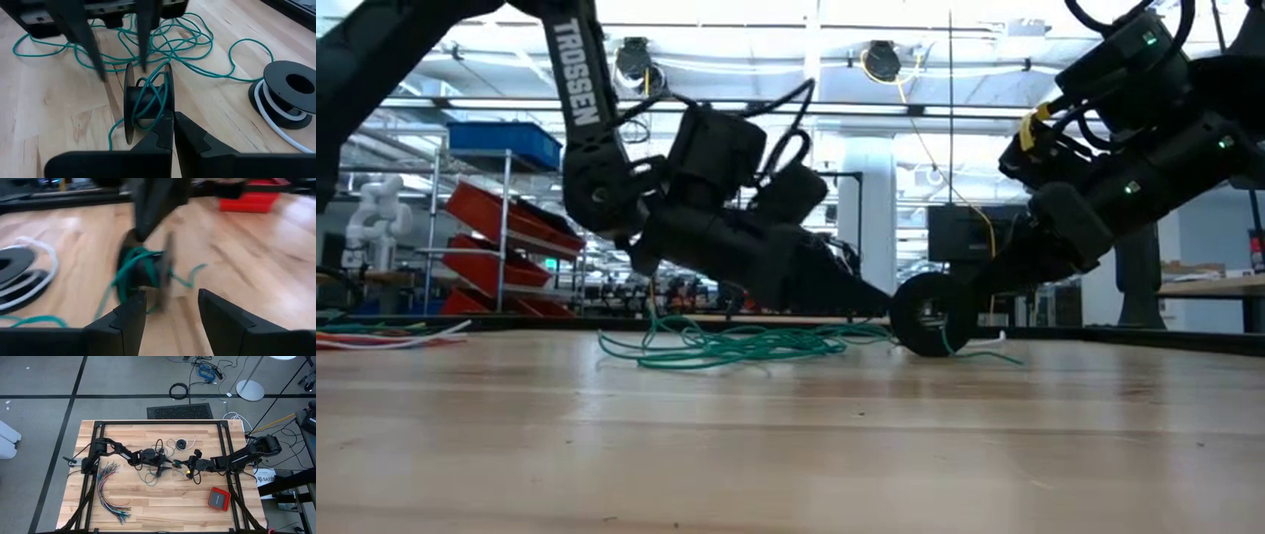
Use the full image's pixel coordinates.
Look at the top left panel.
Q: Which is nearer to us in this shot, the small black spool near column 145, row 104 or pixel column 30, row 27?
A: The small black spool near column 145, row 104.
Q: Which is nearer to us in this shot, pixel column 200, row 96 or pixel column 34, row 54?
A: Pixel column 200, row 96.
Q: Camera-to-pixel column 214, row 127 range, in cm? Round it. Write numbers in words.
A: Sixteen centimetres.
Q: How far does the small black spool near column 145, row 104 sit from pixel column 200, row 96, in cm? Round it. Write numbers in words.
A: Eight centimetres.
